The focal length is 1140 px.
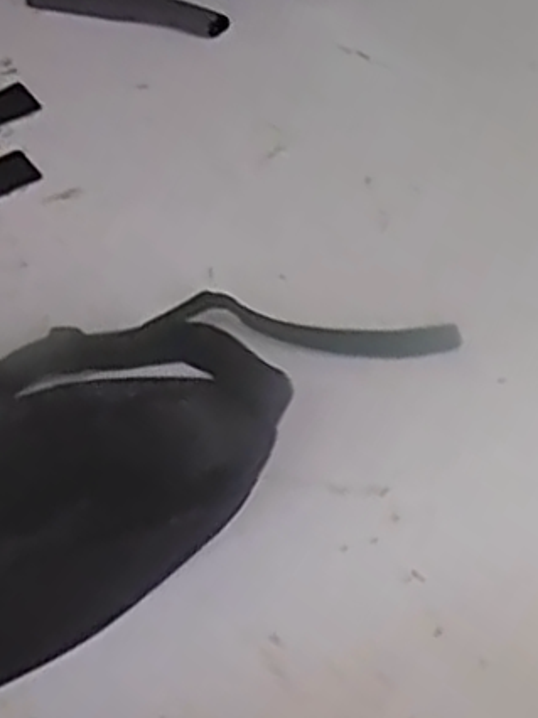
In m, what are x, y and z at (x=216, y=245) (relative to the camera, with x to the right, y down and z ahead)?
(-0.034, -0.074, 0.737)

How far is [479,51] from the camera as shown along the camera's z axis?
910 mm

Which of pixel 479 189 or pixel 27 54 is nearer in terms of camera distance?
pixel 479 189

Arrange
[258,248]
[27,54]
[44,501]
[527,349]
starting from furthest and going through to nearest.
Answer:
[27,54], [258,248], [527,349], [44,501]

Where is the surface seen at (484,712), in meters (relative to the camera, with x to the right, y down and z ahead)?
(0.094, 0.153, 0.517)

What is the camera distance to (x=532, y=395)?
641 millimetres

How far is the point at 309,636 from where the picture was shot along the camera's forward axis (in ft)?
1.80

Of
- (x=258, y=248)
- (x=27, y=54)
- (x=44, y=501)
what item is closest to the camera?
(x=44, y=501)

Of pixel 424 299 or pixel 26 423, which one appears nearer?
pixel 26 423

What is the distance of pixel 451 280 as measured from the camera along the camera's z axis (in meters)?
0.71

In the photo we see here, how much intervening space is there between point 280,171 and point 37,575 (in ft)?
1.30

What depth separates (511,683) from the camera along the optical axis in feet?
1.73

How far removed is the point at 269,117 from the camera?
2.810 ft

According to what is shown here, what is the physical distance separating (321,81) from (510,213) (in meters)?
0.21

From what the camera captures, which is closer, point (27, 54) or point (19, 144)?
point (19, 144)

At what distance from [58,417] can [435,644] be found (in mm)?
210

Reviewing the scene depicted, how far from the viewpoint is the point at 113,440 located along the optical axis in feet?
1.78

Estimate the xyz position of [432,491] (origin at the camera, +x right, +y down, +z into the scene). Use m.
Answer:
(0.084, 0.067, 0.600)

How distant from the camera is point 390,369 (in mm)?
660

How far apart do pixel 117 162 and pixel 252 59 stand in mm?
168

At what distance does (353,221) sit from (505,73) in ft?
0.74

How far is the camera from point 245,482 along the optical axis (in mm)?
534

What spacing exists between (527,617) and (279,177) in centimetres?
37.3
